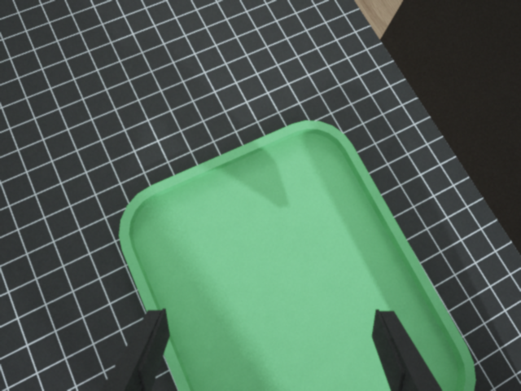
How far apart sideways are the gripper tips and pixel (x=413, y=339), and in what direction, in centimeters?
Right 8.9 cm
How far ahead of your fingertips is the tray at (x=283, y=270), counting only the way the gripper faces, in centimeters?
5.6 cm
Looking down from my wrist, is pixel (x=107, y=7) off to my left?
Yes
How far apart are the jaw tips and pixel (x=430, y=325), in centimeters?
11.6 cm
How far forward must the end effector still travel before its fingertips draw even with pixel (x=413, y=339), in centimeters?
3.7 cm
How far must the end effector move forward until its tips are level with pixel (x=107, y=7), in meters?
0.164 m
